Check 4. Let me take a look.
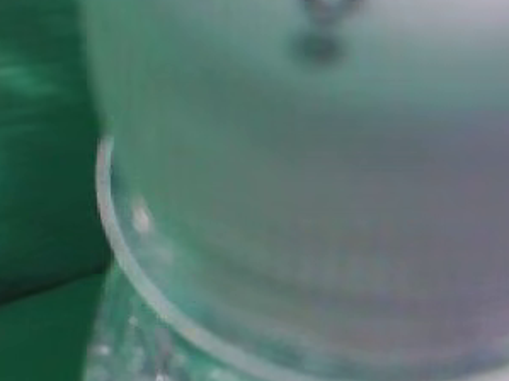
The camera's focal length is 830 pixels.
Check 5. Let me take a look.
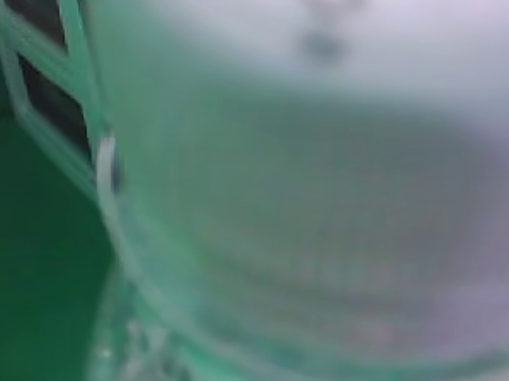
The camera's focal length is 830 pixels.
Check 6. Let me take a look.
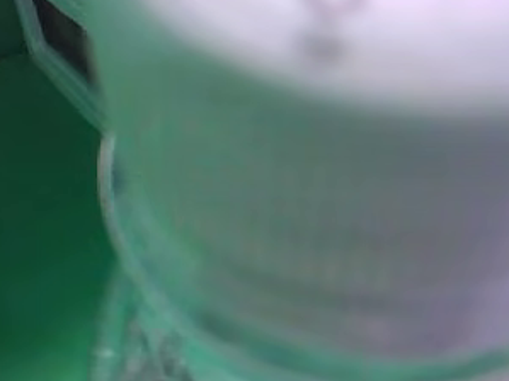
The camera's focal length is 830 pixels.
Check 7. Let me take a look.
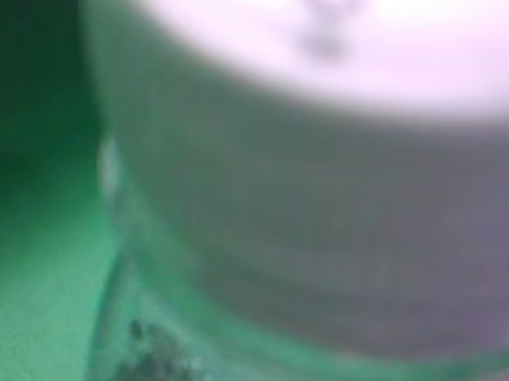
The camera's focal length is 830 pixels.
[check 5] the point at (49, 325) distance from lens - 54 centimetres.
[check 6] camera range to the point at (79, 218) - 57 centimetres.
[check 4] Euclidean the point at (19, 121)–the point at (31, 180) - 5 centimetres.
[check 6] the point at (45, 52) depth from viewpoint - 71 centimetres.
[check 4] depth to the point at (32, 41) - 59 centimetres.
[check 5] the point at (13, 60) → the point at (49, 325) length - 26 centimetres.
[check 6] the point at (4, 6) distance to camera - 71 centimetres.
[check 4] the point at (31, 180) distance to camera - 64 centimetres.
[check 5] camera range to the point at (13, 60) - 70 centimetres.
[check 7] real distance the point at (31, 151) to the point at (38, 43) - 9 centimetres.
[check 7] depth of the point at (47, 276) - 40 centimetres.
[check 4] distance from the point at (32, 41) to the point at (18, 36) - 1 centimetre.
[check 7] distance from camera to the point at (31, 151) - 46 centimetres.
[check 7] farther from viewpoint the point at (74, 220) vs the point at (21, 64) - The point at (21, 64).
